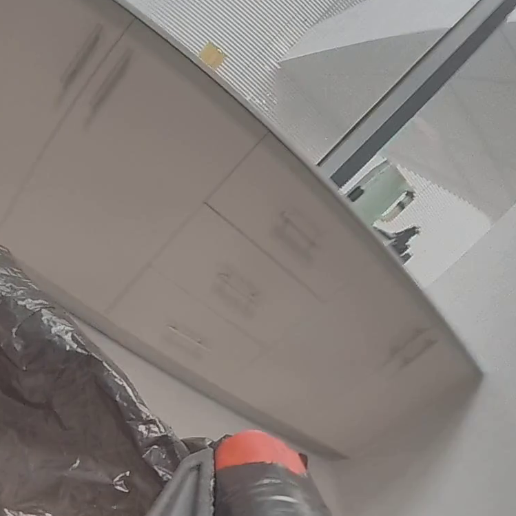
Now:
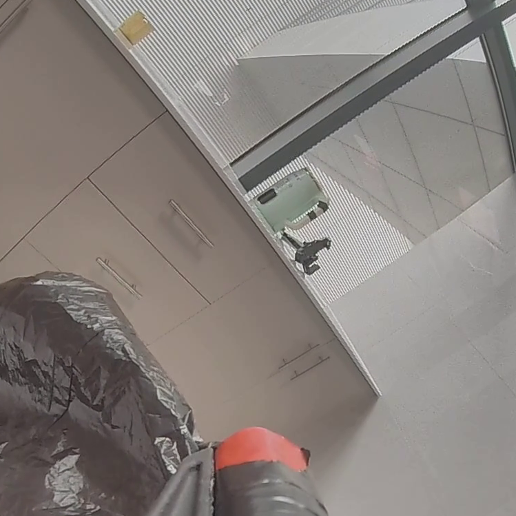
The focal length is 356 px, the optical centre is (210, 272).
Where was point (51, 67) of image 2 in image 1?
[159, 109]
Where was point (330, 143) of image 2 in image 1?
[400, 131]
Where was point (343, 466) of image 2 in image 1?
[458, 445]
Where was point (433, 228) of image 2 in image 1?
[512, 199]
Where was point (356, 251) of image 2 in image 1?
[443, 234]
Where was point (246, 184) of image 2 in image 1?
[337, 185]
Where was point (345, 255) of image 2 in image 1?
[433, 240]
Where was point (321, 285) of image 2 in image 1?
[418, 272]
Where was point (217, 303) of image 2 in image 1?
[330, 301]
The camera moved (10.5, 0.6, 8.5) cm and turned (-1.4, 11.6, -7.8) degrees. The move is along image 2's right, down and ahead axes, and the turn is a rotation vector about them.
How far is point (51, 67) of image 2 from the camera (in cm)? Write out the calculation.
Same point in image 1: (159, 109)
Lens distortion: too large to triangulate
Depth by eye ~ 59.8 cm
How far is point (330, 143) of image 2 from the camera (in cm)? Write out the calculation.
Same point in image 1: (400, 131)
Lens distortion: too large to triangulate
Depth by eye ~ 131.9 cm
